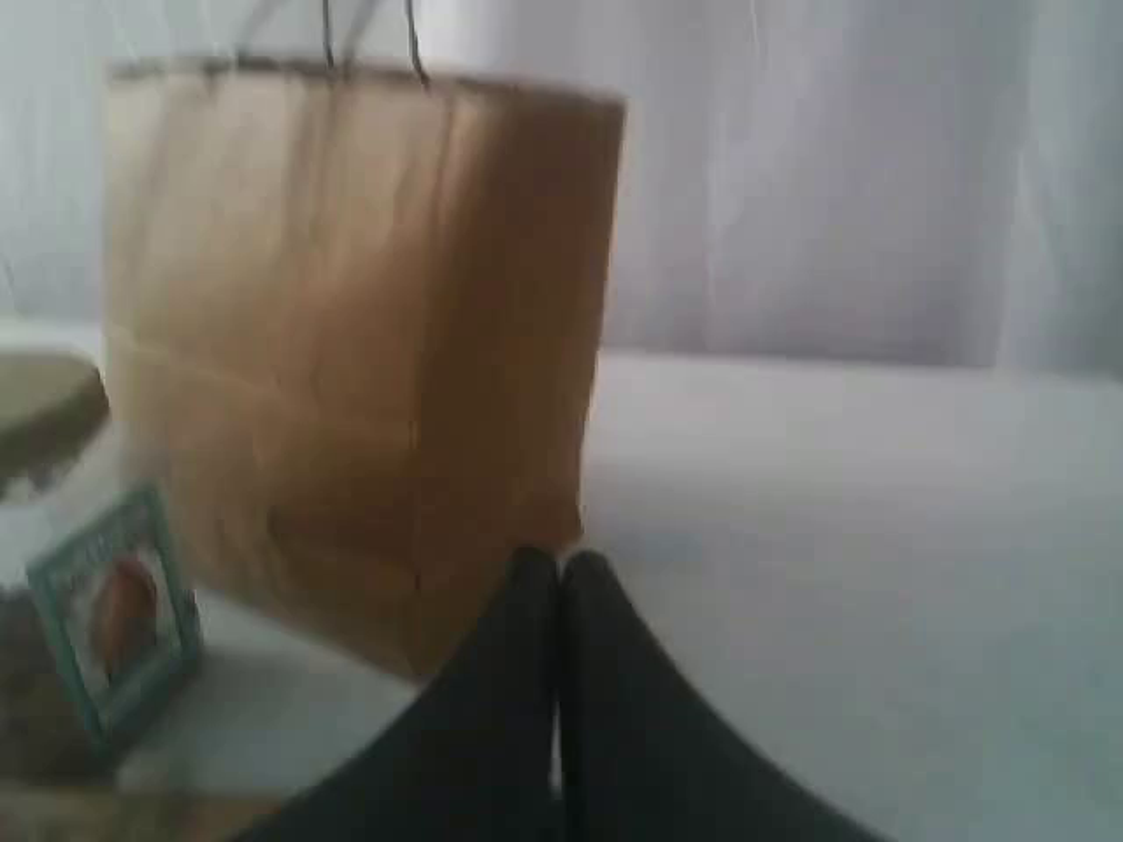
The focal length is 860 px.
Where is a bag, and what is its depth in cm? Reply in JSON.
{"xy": [351, 334], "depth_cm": 34.3}
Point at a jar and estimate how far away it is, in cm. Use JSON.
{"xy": [39, 390], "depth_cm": 28.6}
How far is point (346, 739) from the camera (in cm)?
36.1
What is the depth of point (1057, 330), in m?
0.726
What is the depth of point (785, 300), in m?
0.774
